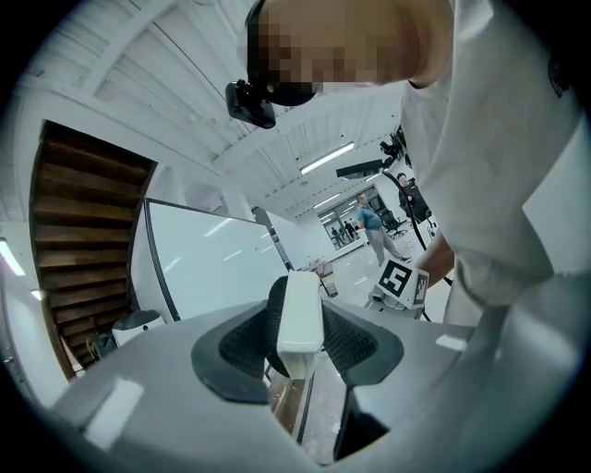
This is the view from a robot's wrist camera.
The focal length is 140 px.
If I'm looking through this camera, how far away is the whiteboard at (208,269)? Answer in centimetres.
56
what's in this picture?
A fisheye view of a gripper holding a pale rectangular object in a bright white room, with a person in a light shirt leaning in close on the right.
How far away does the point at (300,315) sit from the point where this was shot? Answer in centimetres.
7
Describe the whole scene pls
A gripper with dark textured fingers holds a pale, rounded block-like object in the foreground. A person in a light shirt and dark headgear stands close by on the right, next to a device with black-and-white markers. Behind them is a white room with whiteboards, brown wooden stairs seen on the left, strip lights and other people in the distance.
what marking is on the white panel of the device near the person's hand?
It has a blocky black-and-white square marker, like a fiducial tag.
